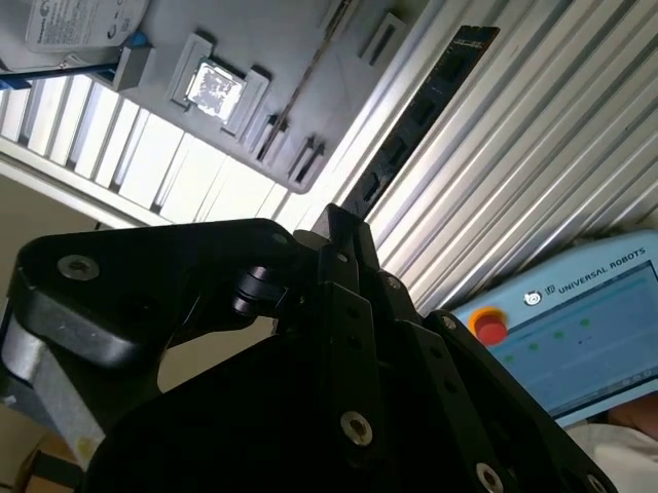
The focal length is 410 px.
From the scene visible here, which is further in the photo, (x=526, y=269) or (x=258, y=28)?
(x=526, y=269)

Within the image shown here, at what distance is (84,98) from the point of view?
0.328 metres

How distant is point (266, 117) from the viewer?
12.81 inches

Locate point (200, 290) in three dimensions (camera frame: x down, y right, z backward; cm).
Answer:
(1.0, -2.9, -9.1)

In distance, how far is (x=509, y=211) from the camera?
37.8 cm

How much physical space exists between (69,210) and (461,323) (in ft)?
1.375

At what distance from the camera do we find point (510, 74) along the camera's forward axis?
1.053ft

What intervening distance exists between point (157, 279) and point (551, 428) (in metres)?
0.088

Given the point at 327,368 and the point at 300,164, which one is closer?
the point at 327,368

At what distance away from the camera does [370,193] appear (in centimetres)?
14.9

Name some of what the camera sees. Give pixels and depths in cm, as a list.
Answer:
- ram (413, 117): 14.3 cm

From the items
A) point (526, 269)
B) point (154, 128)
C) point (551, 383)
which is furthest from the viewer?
point (551, 383)

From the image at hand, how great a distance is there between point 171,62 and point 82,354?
299 mm

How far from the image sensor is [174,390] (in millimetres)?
64

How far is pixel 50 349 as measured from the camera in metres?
0.066

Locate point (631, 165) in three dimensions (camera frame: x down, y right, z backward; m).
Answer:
(-0.071, 0.270, -0.358)

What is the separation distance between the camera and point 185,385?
66 mm

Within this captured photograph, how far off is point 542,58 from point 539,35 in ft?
0.056
